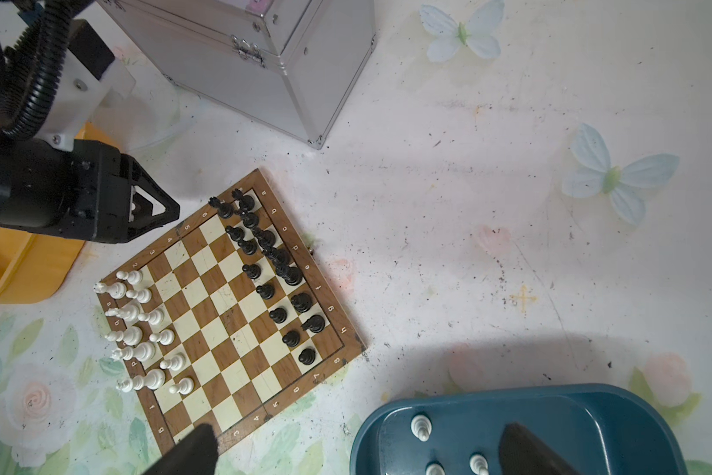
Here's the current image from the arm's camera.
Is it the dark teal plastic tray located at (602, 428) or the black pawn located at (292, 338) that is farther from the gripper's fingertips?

dark teal plastic tray

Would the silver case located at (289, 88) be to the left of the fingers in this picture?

yes

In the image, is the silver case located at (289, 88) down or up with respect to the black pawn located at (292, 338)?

up

